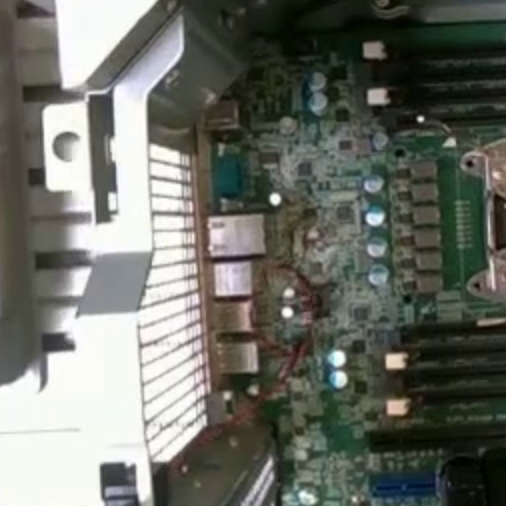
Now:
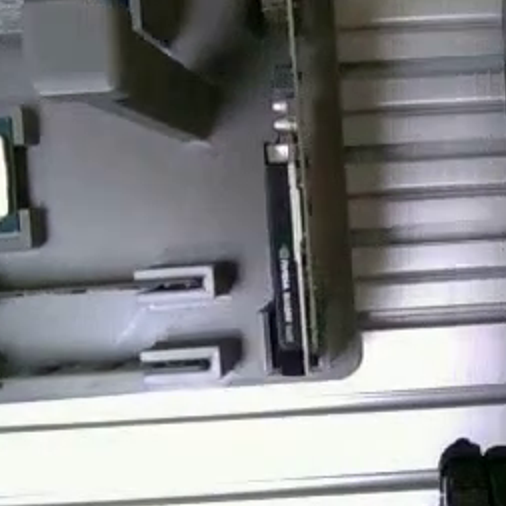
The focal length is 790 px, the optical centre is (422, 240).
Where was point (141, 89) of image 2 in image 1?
out of view
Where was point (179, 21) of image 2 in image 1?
out of view
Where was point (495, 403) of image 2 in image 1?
hidden
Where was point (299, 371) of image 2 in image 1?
out of view
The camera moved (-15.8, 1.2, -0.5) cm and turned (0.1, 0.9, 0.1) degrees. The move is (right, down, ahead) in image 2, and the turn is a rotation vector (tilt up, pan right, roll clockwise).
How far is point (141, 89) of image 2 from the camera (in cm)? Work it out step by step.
Match in image 1: out of view, so can't triangulate
Depth ~ 25.1 cm
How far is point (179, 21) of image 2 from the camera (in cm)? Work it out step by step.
Match in image 1: out of view, so can't triangulate
Depth ~ 36.3 cm
